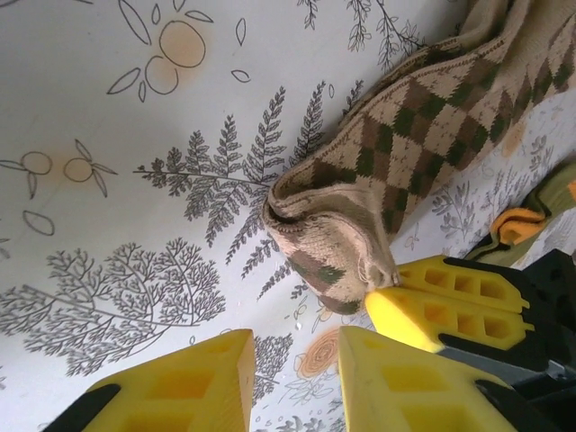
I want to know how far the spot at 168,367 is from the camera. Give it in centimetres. Estimated at 7.1 centimetres.
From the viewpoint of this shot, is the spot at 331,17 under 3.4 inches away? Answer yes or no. No
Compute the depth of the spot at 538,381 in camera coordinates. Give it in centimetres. It's 14.3 centimetres away.
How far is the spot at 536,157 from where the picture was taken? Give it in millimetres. Around 302 millimetres.
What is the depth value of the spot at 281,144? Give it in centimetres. 12.9 centimetres or so.
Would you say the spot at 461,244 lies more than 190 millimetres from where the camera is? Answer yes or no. Yes
